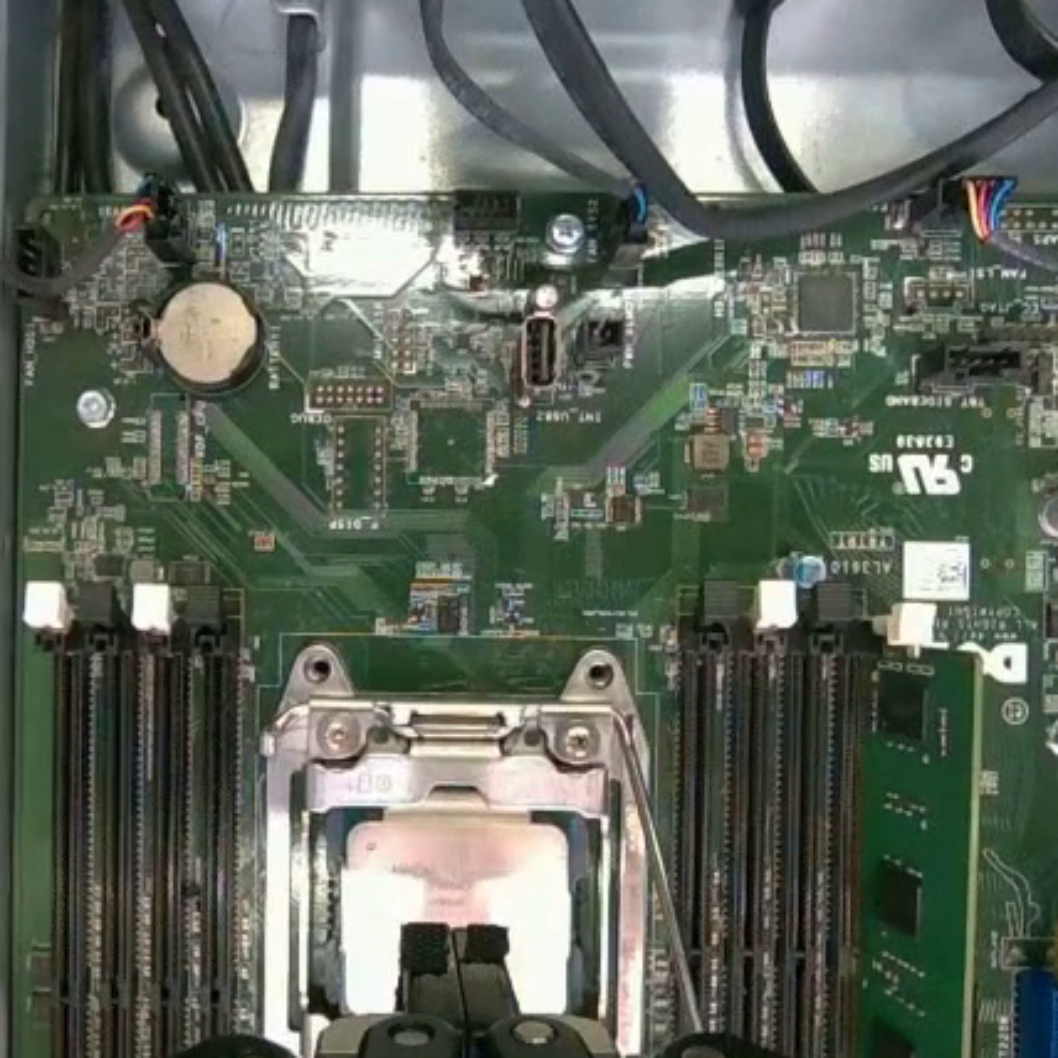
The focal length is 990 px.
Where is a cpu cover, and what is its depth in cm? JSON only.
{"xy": [461, 772], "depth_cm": 18.9}
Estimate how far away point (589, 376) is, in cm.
19.5
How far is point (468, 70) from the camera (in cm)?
21.0
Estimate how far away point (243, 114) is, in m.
0.214
